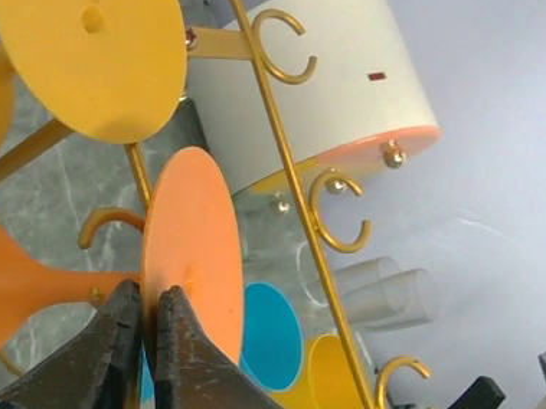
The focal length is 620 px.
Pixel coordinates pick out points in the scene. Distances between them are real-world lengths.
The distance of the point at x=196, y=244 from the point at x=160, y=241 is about 1.0 inches.
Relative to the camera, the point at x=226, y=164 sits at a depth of 26.6 inches.
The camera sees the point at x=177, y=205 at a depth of 6.2 inches.
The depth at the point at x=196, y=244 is 6.7 inches.
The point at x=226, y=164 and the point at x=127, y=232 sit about 5.3 inches from each other.
